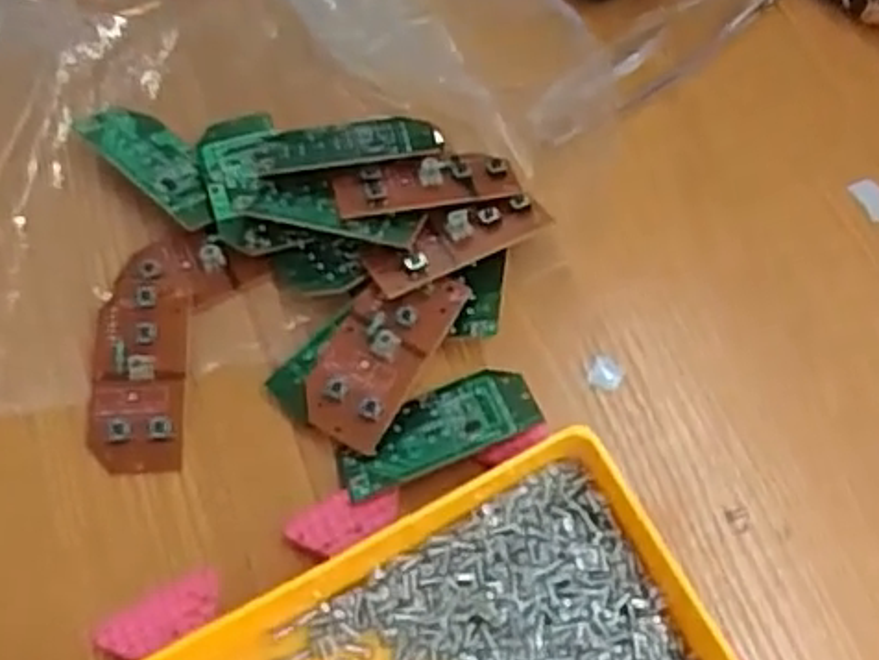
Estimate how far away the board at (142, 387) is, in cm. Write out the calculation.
Opposite edges: (141, 308), (131, 474)
Real size ≈ 5.1 cm
Apparent size = √((141 − 131)² + (474 − 308)²) = 166 px
Focal length ≈ 1050 px
Distance = focal length × real size ÷ apparent size = 1050 × 5.1 ÷ 166 = 32.3 cm
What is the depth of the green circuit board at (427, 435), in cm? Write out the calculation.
Opposite edges: (338, 477), (532, 393)
Real size ≈ 6.4 cm
Apparent size = √((532 − 338)² + (477 − 393)²) = 211 px
Distance = focal length × real size ÷ apparent size = 1050 × 6.4 ÷ 211 = 31.8 cm
